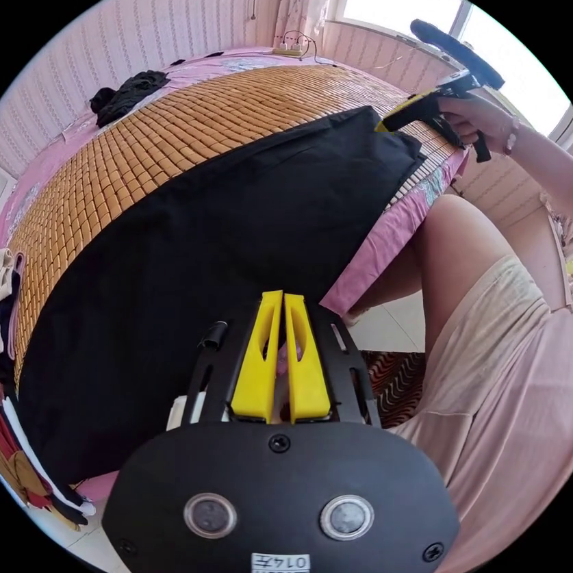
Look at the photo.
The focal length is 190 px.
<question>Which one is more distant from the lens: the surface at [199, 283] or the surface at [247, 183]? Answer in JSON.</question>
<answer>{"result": "surface at [247, 183]"}</answer>
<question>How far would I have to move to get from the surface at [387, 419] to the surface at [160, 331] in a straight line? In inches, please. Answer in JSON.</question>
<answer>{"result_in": 12.4}</answer>
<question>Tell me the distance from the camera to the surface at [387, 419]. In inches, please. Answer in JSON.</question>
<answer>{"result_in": 8.4}</answer>
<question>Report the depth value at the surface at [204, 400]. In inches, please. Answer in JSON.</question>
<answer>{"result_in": 2.3}</answer>
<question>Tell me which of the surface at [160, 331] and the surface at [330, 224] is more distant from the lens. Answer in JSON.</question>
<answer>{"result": "surface at [330, 224]"}</answer>
